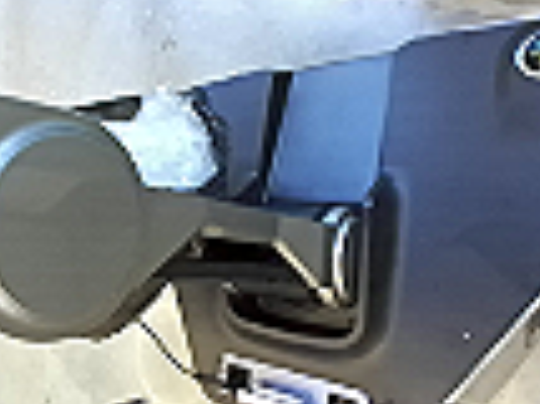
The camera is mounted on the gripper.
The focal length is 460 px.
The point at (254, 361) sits 63.9 centimeters from the camera.
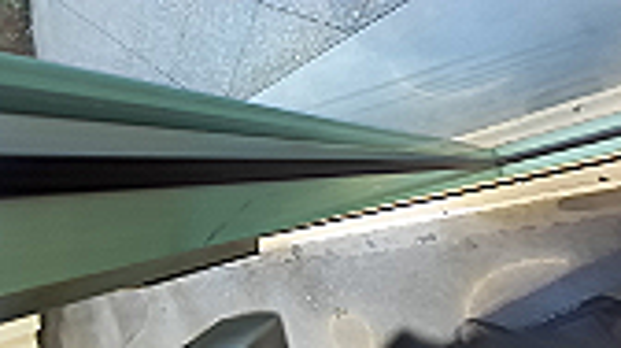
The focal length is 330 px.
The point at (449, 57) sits 98.7 centimeters from the camera.
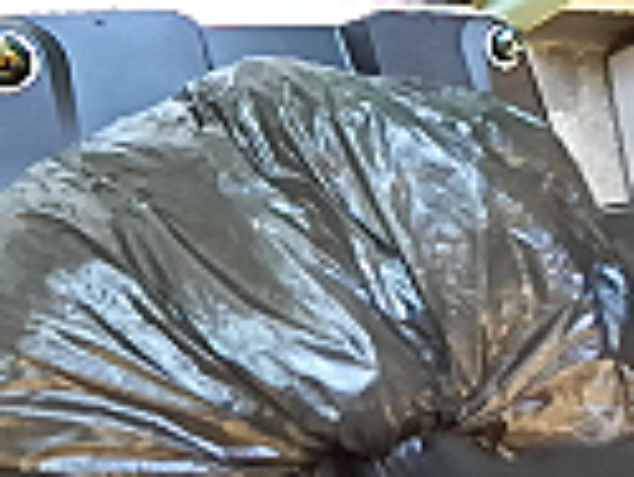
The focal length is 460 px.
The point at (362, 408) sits 11.2 centimeters from the camera.
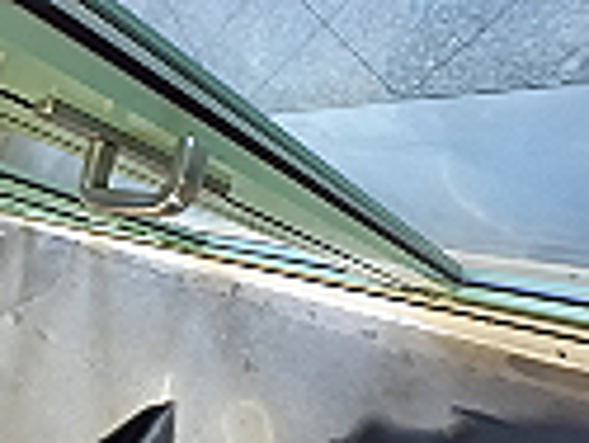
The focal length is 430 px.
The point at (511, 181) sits 117.3 centimeters from the camera.
